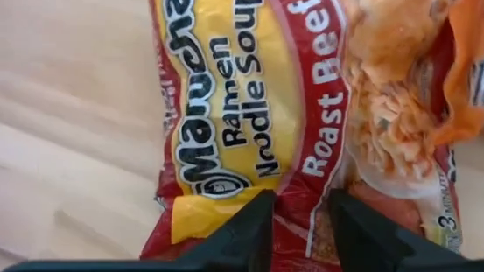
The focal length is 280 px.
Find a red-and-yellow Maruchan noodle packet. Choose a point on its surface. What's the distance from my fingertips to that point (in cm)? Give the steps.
Where the fingertips would meet: pixel (304, 200), depth ≈ 10.9 cm
Red-and-yellow Maruchan noodle packet: pixel (302, 72), depth ≈ 8.6 cm
Forward = object depth − fingertip depth = 8.6 − 10.9 = -2.3 cm
Right of the fingertips ≈ -0.3 cm
Down from the fingertips ≈ -4.3 cm
Total distance = √(forward² + right² + down²) = √((-2.3)² + (-0.3)² + (-4.3)²) = 4.9 cm
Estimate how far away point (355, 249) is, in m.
0.08
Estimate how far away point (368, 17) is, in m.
0.08
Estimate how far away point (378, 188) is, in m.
0.09
